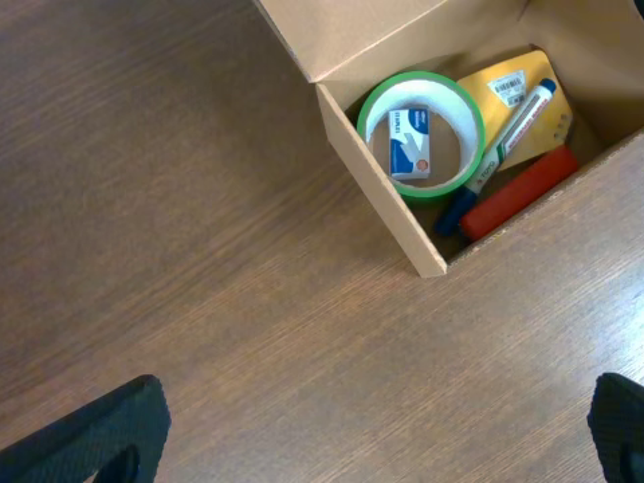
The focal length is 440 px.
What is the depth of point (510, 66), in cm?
34.4
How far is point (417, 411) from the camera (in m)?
0.331
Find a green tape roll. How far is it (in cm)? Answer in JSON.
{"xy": [415, 87], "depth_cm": 31.3}
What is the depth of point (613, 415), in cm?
8.8
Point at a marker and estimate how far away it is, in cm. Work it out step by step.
Location: (531, 108)
Opposite edges: (439, 234), (550, 81)
Apparent size = √((550 - 439)² + (234 - 81)²) = 189 px
Real size ≈ 14.9 cm
Depth = focal length × real size / apparent size = 440 × 14.9 / 189 = 34.7 cm
